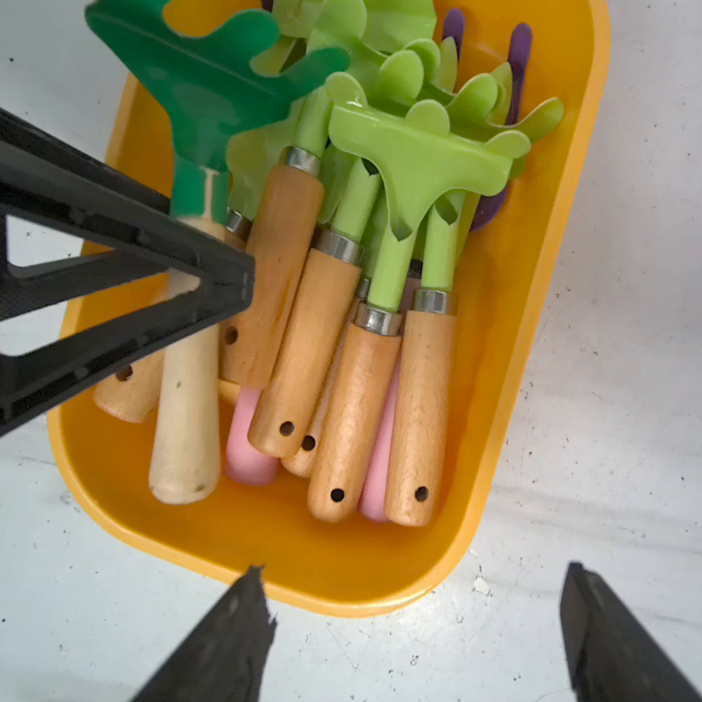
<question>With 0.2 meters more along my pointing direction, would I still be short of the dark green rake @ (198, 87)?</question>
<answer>no</answer>
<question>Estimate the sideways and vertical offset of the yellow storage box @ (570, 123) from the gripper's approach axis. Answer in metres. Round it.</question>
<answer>Shift 0.05 meters right and 0.07 meters up.</answer>
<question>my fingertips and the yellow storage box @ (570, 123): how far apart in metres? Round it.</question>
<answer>Looks like 0.15 meters.</answer>
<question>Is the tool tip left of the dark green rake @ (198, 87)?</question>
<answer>no</answer>
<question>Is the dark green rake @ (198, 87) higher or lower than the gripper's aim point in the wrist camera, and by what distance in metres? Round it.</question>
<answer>Should be 0.08 meters up.</answer>
